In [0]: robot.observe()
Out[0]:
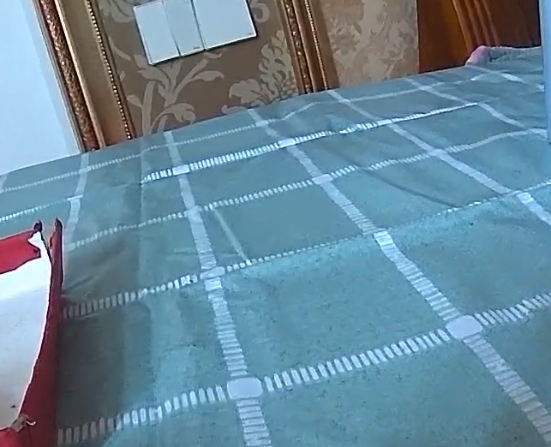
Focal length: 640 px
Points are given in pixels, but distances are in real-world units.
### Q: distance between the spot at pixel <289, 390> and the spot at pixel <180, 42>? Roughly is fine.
76 centimetres.

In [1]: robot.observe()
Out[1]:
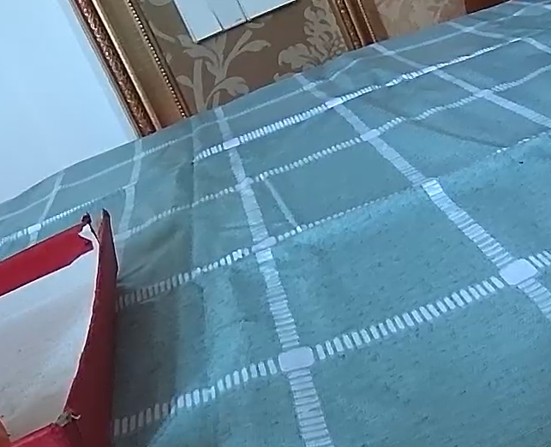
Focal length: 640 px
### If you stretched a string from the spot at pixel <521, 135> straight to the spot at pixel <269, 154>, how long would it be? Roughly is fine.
18 centimetres.

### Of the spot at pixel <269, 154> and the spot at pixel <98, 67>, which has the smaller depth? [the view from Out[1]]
The spot at pixel <269, 154>.

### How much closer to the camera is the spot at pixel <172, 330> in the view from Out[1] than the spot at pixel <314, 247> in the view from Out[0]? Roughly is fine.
6 centimetres.

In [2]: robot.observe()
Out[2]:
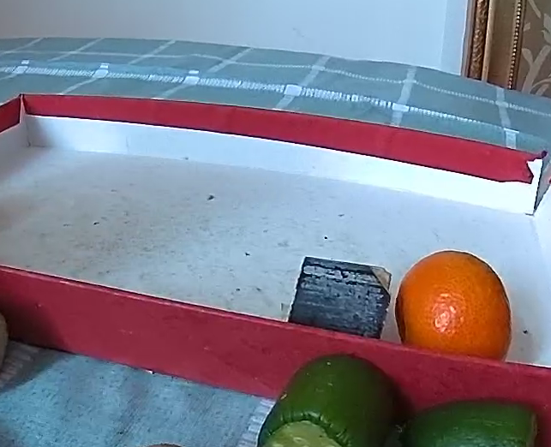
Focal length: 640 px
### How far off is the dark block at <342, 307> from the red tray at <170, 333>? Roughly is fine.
5 centimetres.

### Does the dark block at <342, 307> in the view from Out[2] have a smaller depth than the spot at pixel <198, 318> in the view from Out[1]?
Yep.

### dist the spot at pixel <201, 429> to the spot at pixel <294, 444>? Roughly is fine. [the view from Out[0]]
4 centimetres.

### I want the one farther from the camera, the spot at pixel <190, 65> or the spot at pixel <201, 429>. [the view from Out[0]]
The spot at pixel <190, 65>.

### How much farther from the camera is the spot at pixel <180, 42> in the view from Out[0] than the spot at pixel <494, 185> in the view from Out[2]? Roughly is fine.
57 centimetres.

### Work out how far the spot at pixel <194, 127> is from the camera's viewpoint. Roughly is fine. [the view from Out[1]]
63 centimetres.

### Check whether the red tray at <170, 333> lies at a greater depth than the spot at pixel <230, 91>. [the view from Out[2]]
Nope.

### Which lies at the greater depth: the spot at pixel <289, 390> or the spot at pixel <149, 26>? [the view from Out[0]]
The spot at pixel <149, 26>.

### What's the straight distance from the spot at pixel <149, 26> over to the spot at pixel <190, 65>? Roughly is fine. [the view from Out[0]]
8 centimetres.

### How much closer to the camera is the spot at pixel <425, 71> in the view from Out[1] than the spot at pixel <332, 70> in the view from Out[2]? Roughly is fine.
9 centimetres.

